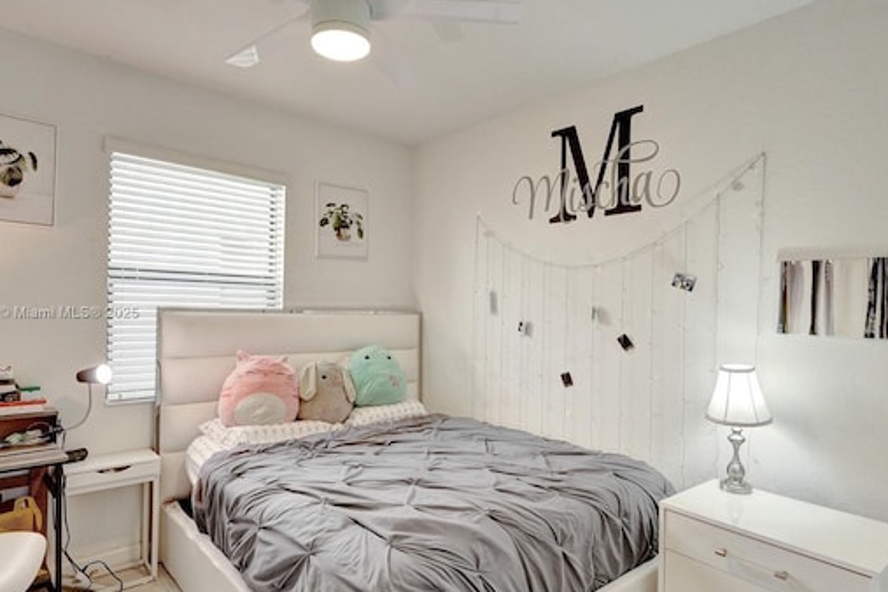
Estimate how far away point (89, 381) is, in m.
2.519
